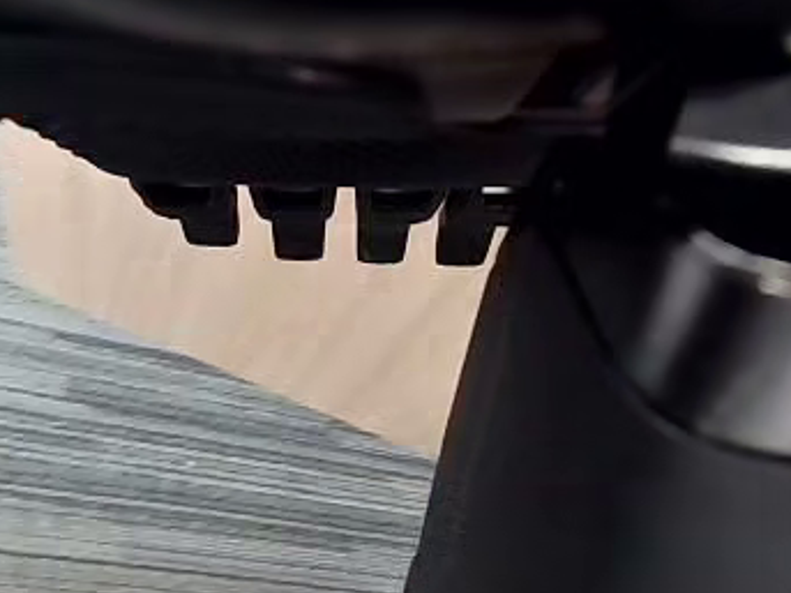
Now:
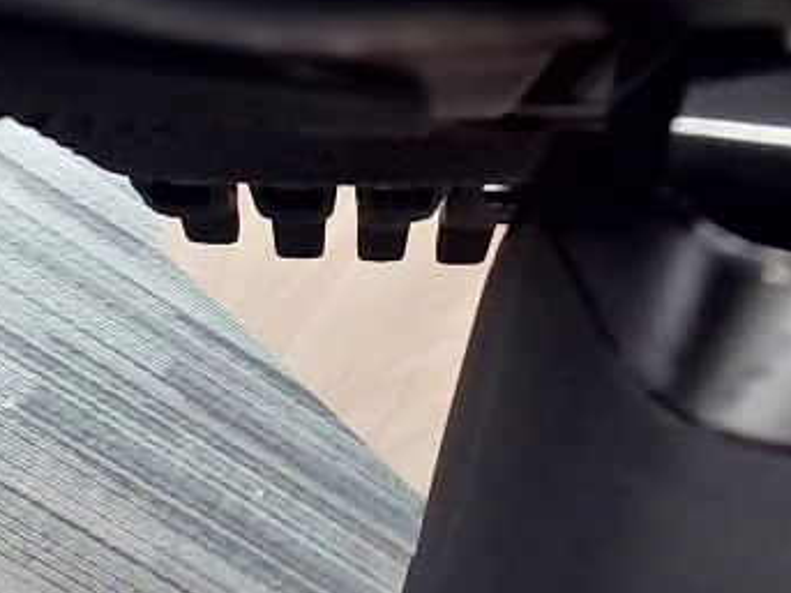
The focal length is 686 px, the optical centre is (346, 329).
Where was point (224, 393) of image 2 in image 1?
[126, 389]
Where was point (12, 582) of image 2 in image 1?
out of view
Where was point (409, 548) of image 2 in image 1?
[336, 458]
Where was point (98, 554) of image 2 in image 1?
[68, 571]
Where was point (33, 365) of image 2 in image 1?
out of view
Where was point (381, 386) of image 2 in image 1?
[262, 341]
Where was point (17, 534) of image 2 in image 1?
out of view
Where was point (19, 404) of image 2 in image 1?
out of view
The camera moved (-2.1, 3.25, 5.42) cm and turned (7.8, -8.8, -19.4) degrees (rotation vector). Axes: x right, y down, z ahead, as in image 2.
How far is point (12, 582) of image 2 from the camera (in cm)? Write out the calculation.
Match in image 1: out of view, so can't triangulate
Estimated depth ≈ 47.8 cm
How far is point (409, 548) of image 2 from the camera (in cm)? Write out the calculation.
Match in image 1: (336, 458)
Lens distortion: small
Without the rotation = (336, 458) rotated by (-7.8, 8.8, 19.4) degrees = (381, 564)
Parallax in x = 381 - 409 = -28 px
Pixels from centre = 381 - 346 = 35 px
Depth = (focal length · move right - pixels from centre · move ahead) / parallax = (686 · (-2.1) - 35 · 5.42) / (-28) = (-1440.6 - 189.7) / (-28) = -1630.3 / (-28) = 58.2 cm
